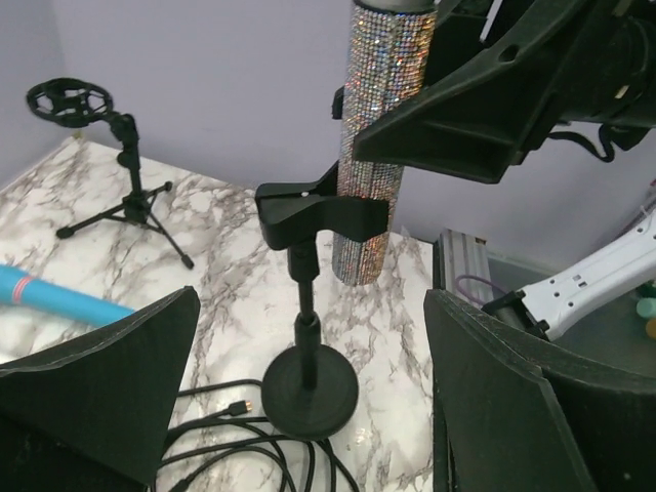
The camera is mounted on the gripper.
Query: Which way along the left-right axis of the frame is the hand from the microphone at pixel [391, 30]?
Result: left
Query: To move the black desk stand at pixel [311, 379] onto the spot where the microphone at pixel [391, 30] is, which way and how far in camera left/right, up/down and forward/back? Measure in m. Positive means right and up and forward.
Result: (0.047, 0.232, -0.250)
